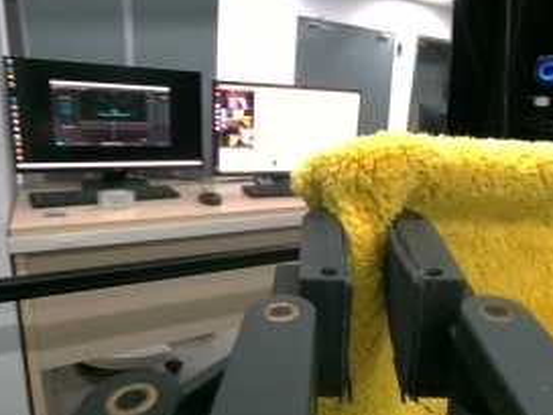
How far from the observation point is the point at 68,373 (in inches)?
69.34

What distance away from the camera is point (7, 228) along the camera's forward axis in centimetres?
113.8

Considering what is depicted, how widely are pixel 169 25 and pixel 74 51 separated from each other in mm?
370

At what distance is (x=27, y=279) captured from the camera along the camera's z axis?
0.897 meters

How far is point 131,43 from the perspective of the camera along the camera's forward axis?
1765mm

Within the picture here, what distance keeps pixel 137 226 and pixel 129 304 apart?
0.254 meters

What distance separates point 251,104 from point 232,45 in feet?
8.057

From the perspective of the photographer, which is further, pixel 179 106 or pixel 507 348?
pixel 179 106

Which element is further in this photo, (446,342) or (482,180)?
(482,180)

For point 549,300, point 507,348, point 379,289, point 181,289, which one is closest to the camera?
point 507,348

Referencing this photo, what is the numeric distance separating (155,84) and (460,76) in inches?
40.14

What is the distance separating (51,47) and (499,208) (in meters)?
1.845

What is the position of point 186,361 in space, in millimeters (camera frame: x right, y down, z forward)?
(-370, 637, 1855)

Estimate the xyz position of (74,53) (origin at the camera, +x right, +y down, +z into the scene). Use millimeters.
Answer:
(-732, -560, 1693)

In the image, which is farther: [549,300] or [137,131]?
[137,131]

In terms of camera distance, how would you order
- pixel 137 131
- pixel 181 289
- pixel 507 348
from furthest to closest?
pixel 137 131 > pixel 181 289 > pixel 507 348

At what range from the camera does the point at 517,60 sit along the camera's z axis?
4.255 feet

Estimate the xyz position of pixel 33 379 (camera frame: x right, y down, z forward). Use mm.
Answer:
(-653, 466, 1243)

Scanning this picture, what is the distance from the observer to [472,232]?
0.131 m

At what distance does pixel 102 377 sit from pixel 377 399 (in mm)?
1873

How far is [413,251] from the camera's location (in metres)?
0.084

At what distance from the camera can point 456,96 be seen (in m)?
1.310

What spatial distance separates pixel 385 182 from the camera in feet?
0.331
